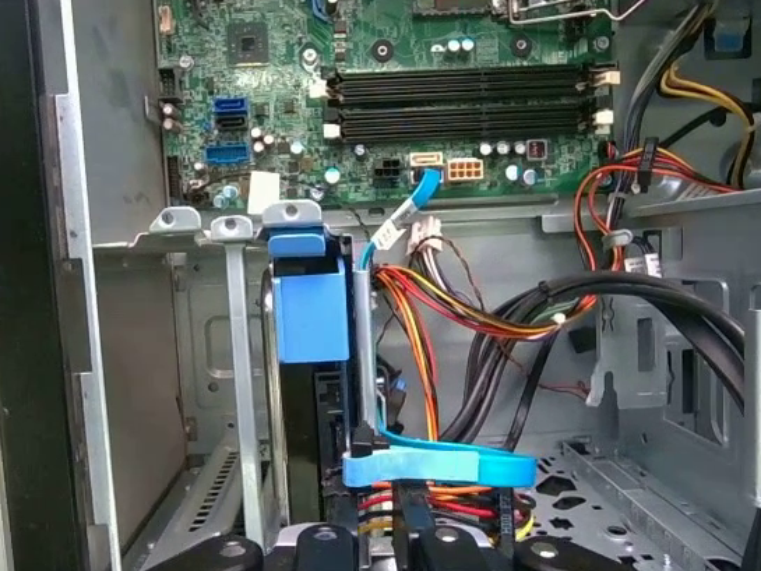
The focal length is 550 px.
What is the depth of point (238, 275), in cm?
16.6
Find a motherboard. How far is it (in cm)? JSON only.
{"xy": [326, 76], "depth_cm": 29.0}
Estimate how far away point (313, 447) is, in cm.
17.3
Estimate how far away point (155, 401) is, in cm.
26.6
